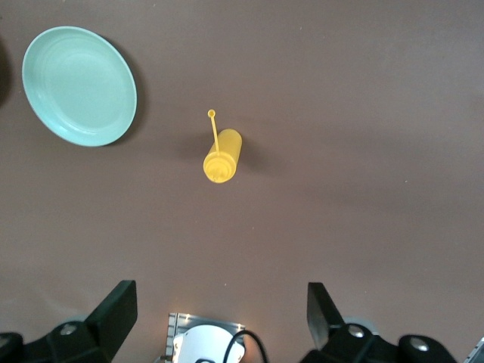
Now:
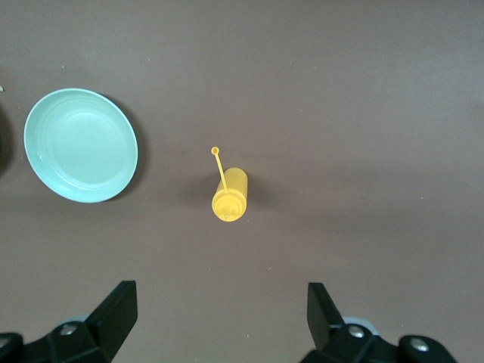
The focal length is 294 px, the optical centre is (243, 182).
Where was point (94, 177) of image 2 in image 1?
[92, 121]
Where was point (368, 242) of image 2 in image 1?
[348, 215]
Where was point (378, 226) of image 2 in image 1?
[360, 202]
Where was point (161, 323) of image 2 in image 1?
[147, 263]
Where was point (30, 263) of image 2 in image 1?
[28, 195]
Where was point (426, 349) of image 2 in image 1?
on the gripper
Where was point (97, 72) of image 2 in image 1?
[100, 11]
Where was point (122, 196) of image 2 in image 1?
[118, 143]
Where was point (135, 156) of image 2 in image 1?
[134, 106]
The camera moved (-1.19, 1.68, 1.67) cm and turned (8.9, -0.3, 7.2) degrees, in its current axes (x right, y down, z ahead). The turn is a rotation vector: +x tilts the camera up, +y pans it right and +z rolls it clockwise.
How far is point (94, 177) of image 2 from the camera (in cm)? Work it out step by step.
Match in image 1: (92, 121)
Lens distortion: small
Without the rotation = (92, 121) rotated by (-8.9, 0.3, -7.2) degrees = (93, 186)
Shift in y = 186 − 177 = 9 px, too small to triangulate
Depth by eye ≈ 53.8 cm
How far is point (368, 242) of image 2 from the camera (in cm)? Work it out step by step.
Match in image 1: (348, 215)
Lens distortion: small
Without the rotation = (348, 215) rotated by (-8.9, 0.3, -7.2) degrees = (359, 248)
Shift in x = 359 − 368 = -9 px, too small to triangulate
Depth by eye ≈ 56.6 cm
